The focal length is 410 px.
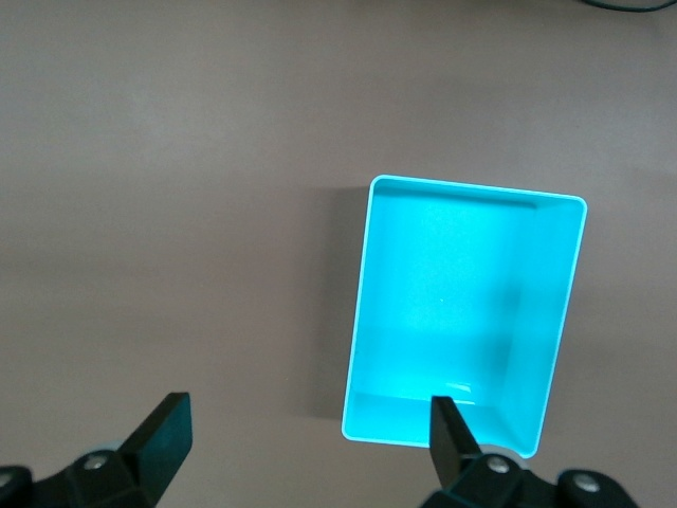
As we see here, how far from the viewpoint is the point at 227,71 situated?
536 mm

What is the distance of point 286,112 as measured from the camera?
54.2 centimetres

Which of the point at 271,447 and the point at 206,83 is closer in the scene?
the point at 206,83

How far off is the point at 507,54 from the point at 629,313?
395 mm

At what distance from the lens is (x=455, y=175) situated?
0.549 metres

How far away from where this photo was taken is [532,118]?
53.6 cm

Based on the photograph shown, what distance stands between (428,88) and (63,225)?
1.755 ft

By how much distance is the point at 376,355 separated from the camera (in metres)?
0.586

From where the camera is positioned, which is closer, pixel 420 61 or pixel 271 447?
pixel 420 61

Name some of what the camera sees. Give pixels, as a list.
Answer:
- bin (365, 318)

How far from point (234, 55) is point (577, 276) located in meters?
0.552

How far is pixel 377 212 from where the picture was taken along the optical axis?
1.826ft

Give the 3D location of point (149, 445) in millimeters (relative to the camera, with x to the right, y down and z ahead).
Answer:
(-55, 54, 117)

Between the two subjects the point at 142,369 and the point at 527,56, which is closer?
the point at 527,56

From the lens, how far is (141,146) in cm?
55.1

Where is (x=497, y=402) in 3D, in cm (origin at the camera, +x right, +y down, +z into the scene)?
(22.7, 21.3, 59.1)

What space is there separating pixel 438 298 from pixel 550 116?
28.3 cm

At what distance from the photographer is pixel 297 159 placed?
550mm
